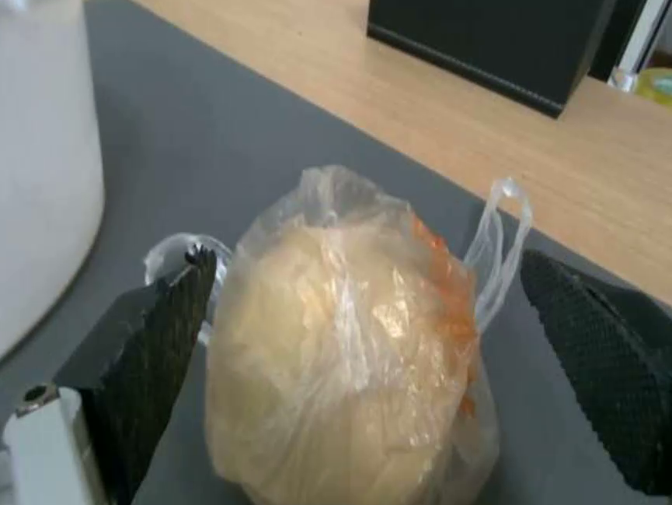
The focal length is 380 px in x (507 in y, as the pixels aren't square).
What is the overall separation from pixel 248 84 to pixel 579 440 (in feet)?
0.820

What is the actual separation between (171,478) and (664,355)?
0.130m

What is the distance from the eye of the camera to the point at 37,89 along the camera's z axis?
126mm

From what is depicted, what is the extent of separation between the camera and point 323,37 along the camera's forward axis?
1.143 feet

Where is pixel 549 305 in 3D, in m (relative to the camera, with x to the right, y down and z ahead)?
(0.064, 0.012, 0.113)

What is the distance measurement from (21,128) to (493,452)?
173 mm

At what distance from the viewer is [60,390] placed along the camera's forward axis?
0.236 ft

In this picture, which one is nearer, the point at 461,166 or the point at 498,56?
the point at 461,166

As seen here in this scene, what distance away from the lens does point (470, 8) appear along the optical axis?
0.338 m

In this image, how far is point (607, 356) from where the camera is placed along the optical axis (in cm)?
8.8

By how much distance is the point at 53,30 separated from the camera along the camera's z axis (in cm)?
12.9

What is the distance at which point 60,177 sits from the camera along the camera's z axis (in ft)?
0.474

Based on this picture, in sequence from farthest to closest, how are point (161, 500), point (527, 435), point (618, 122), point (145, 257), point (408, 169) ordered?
point (618, 122), point (408, 169), point (145, 257), point (527, 435), point (161, 500)

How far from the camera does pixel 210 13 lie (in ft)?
1.197

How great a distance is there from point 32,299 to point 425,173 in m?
0.192

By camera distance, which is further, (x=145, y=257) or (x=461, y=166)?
(x=461, y=166)

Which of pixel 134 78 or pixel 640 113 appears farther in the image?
pixel 640 113

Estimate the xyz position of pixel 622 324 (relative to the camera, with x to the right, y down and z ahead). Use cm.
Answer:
(6.6, 1.2, 8.5)

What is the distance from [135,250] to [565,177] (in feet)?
0.824

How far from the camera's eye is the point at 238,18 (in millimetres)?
361

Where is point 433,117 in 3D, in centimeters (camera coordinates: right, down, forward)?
(7.0, -7.3, 27.4)

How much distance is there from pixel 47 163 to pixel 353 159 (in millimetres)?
146

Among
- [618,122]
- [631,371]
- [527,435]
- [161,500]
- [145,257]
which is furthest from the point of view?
[618,122]
